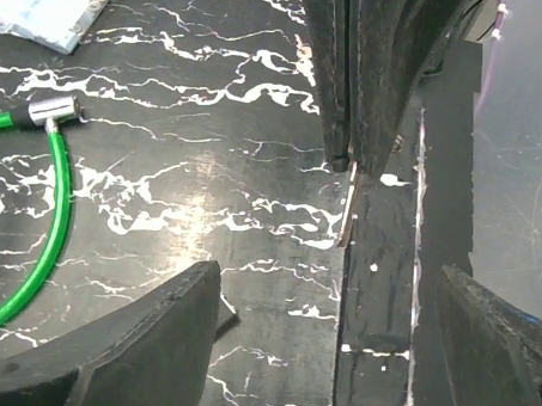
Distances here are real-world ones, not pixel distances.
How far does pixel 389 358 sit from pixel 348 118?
36.4 cm

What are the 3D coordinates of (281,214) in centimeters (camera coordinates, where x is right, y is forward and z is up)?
(1.2, 48.8, -1.1)

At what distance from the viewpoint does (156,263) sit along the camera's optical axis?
18.57 inches

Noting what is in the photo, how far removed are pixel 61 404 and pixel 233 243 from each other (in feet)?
1.347

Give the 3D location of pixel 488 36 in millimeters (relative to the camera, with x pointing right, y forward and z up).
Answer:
(246, 560, 188)

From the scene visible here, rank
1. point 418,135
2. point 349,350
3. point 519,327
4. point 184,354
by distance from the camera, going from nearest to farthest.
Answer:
point 519,327 < point 184,354 < point 349,350 < point 418,135

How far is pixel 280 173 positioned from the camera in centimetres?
50.2

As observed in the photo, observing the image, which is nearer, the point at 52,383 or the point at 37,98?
the point at 52,383

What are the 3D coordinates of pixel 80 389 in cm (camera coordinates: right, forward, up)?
(-2.6, 7.3, -2.5)

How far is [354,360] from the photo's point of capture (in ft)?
1.462

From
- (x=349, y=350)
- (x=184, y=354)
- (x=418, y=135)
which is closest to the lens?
(x=184, y=354)

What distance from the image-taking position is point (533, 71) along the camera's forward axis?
0.546 metres

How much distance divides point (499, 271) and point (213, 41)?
370 millimetres

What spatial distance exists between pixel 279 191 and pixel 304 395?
0.186m

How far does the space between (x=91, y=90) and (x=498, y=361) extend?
0.508 m

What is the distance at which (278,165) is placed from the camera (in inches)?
19.84

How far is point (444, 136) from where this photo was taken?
1.697 ft

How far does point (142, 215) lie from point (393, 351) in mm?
256

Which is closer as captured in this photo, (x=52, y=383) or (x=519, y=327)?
(x=52, y=383)

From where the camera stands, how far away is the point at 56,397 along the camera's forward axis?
67 mm

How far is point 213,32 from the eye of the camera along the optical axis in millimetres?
554

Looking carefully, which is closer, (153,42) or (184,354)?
(184,354)

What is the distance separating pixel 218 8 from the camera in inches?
22.23
